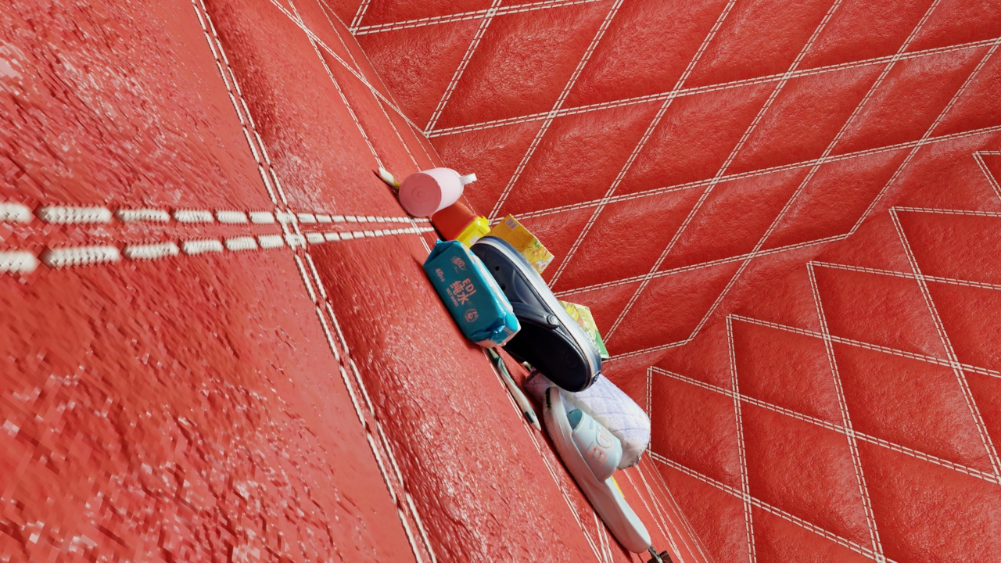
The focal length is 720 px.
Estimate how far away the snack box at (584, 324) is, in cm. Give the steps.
Edges: (564, 300), (608, 358)
Physical span across the view ≈ 13.2 cm
Span in pixels = √((608 - 564)² + (358 - 300)²) = 73 px
Distance = focal length × physical span / span in pixels = 720 × 13.2 / 73 = 130.2 cm
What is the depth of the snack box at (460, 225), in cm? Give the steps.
Edges: (442, 238), (476, 214)
Physical span across the view ≈ 7.3 cm
Span in pixels = √((476 - 442)² + (238 - 214)²) = 42 px
Distance = focal length × physical span / span in pixels = 720 × 7.3 / 42 = 125.1 cm
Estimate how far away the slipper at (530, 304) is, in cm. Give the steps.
Edges: (471, 247), (584, 390)
Physical span across the view ≈ 24.8 cm
Span in pixels = √((584 - 471)² + (390 - 247)²) = 182 px
Distance = focal length × physical span / span in pixels = 720 × 24.8 / 182 = 98.1 cm
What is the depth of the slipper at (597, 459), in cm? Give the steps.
Edges: (547, 389), (651, 544)
Physical span across the view ≈ 24.8 cm
Span in pixels = √((651 - 547)² + (544 - 389)²) = 187 px
Distance = focal length × physical span / span in pixels = 720 × 24.8 / 187 = 95.5 cm
